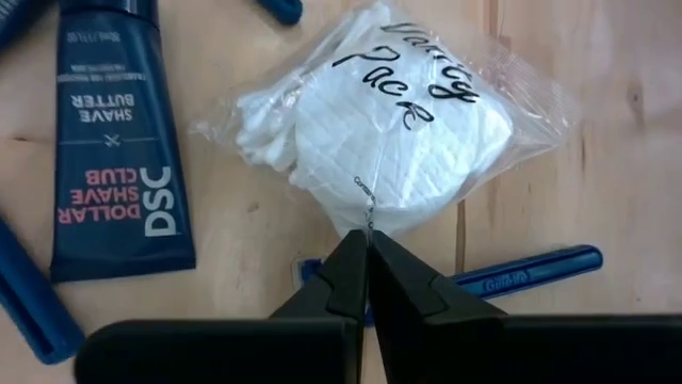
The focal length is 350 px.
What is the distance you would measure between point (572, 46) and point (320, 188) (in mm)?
140

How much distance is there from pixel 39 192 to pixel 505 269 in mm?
166

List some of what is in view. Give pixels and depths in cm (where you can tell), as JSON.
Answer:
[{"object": "clear packet", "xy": [394, 117]}, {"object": "dark blue tube", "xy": [124, 140], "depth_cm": 11.3}]

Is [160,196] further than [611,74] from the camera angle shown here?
No

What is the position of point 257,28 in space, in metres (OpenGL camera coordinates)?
(-0.034, 0.066, -0.141)

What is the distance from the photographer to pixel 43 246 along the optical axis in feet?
0.378

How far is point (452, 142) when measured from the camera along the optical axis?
112 mm

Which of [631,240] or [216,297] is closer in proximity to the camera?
[216,297]

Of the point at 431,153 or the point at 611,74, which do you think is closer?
the point at 431,153

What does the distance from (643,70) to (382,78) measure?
0.137 meters

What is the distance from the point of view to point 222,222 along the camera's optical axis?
124mm

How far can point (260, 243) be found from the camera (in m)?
0.124

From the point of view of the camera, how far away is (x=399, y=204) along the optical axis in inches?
4.26

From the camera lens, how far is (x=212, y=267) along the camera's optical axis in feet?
0.396

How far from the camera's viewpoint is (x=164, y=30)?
0.136 metres

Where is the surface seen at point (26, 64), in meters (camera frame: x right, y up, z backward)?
(-0.115, 0.046, -0.127)

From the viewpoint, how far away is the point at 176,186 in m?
0.117
